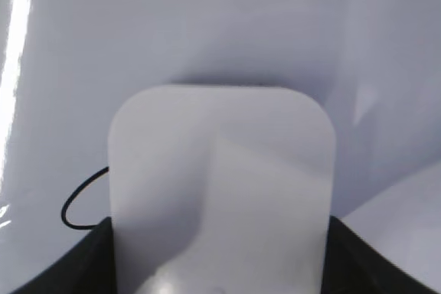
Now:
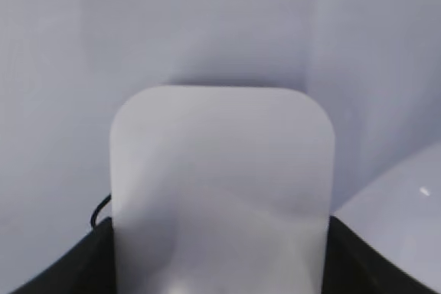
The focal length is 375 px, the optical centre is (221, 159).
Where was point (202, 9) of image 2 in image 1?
[145, 19]
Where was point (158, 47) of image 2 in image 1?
[110, 57]
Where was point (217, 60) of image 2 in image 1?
[165, 67]
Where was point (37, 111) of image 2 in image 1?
[13, 121]
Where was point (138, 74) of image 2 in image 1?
[94, 84]
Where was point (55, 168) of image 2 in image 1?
[34, 172]
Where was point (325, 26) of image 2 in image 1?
[265, 27]
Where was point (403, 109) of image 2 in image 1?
[355, 106]
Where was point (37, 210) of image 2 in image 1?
[23, 210]
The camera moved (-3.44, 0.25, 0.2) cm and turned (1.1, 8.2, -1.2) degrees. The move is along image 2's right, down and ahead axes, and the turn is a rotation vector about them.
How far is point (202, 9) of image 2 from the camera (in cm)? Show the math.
Same point in image 1: (145, 19)
Lens distortion: small
With the camera's turn undone = (145, 19) rotated by (-1.1, -8.2, 1.2) degrees = (91, 20)
Parallax in x = 91 − 202 = -111 px
Pixels from centre = 91 − 221 = -130 px
Depth = (focal length × move right − pixels from centre × move ahead) / parallax = (375 × (-3.44) − (-130) × 0.2) / (-111) = (-1290 − (-26)) / (-111) = -1264 / (-111) = 11.4 cm
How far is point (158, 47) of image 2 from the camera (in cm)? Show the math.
Same point in image 1: (110, 57)
Lens distortion: small
With the camera's turn undone = (110, 57) rotated by (-1.1, -8.2, 1.2) degrees = (52, 56)
Parallax in x = 52 − 158 = -106 px
Pixels from centre = 52 − 221 = -169 px
Depth = (focal length × move right − pixels from centre × move ahead) / parallax = (375 × (-3.44) − (-169) × 0.2) / (-106) = (-1290 − (-33.8)) / (-106) = -1256.2 / (-106) = 11.9 cm
